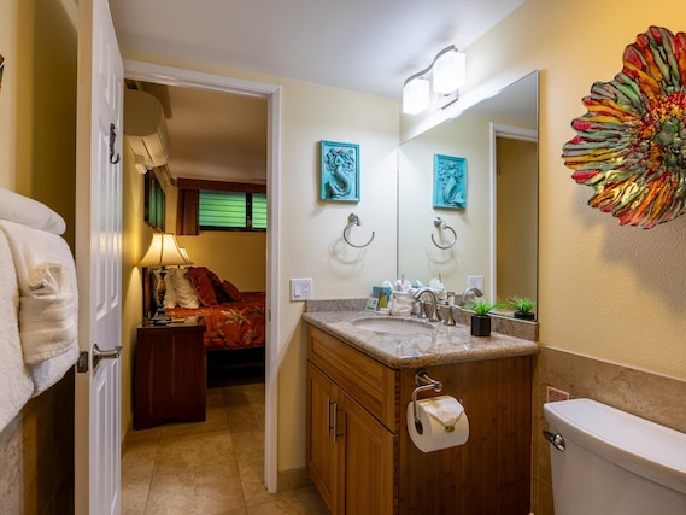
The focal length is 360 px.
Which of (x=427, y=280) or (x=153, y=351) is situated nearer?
(x=427, y=280)

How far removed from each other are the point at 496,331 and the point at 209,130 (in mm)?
2960

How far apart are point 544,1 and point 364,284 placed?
1508 millimetres

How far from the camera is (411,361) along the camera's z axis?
114cm

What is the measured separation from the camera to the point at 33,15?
1011 mm

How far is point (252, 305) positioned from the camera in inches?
153

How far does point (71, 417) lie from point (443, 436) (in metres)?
1.36

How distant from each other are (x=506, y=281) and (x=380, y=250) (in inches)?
32.4

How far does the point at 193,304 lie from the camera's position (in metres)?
3.81

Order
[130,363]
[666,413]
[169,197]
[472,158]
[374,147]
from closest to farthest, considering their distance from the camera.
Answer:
[666,413]
[472,158]
[374,147]
[130,363]
[169,197]

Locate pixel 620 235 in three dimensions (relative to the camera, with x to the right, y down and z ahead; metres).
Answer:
(0.83, -0.06, 1.08)

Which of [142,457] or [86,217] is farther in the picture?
[142,457]

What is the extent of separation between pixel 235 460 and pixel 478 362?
1.77 m

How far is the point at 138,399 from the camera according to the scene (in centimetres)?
262

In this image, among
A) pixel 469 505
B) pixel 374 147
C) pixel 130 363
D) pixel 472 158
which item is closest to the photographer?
pixel 469 505

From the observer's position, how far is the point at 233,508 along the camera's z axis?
5.98 feet

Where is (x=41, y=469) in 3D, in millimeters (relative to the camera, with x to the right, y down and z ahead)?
(-910, 641, 1083)

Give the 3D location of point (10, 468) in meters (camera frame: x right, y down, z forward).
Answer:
(-0.82, 0.52, 0.88)

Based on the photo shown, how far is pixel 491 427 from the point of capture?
1.28 m

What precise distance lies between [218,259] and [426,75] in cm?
416

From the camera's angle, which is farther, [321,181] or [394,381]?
[321,181]

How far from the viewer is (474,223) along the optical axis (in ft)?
5.94

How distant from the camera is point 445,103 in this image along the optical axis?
184 centimetres
